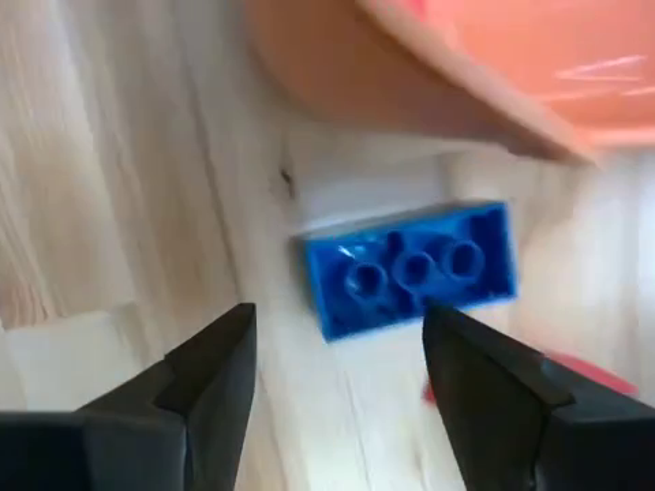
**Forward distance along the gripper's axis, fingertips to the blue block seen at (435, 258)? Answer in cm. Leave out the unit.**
5.0

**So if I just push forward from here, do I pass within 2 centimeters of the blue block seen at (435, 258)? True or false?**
false

